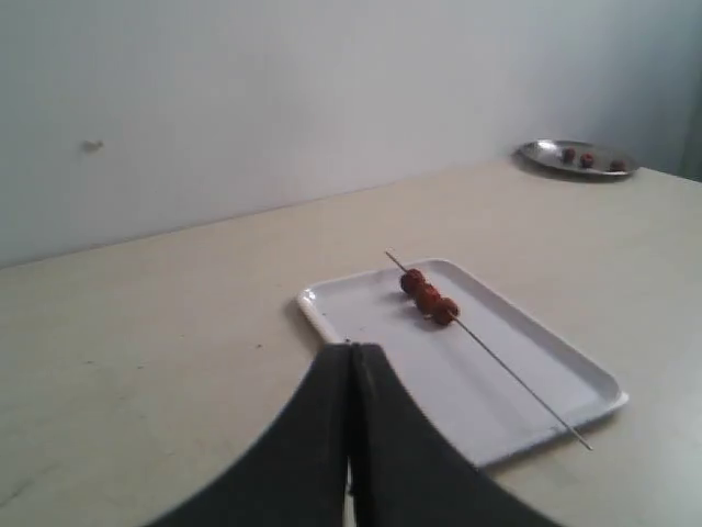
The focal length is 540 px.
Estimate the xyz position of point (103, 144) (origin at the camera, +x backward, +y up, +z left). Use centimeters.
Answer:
(-59.8, 10.4, 27.0)

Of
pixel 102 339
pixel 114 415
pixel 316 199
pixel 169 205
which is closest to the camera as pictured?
pixel 114 415

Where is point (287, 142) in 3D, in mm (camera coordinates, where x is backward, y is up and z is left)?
(-721, 129, 82)

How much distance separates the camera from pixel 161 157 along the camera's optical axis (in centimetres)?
63.9

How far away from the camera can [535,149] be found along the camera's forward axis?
99.2 cm

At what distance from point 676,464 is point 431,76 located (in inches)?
23.62

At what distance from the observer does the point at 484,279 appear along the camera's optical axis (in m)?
0.581

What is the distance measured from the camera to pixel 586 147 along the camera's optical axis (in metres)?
1.035

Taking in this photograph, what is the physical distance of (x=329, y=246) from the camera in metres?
0.653

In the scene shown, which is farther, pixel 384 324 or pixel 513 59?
pixel 513 59

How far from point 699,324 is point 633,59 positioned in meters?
0.719

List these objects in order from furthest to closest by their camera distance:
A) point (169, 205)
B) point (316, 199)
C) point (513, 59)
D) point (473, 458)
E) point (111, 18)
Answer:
point (513, 59) → point (316, 199) → point (169, 205) → point (111, 18) → point (473, 458)

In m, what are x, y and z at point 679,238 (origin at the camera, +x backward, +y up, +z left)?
(-0.681, 0.001, -0.412)

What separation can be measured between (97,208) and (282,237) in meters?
0.215

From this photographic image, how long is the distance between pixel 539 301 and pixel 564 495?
0.233m

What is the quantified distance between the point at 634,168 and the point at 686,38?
0.412 m

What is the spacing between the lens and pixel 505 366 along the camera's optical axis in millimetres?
448

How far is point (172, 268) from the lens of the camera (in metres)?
0.599

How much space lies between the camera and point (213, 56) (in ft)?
2.039

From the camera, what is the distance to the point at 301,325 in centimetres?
50.1

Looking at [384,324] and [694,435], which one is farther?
[384,324]

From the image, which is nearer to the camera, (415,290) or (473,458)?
(473,458)

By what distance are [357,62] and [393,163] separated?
172mm
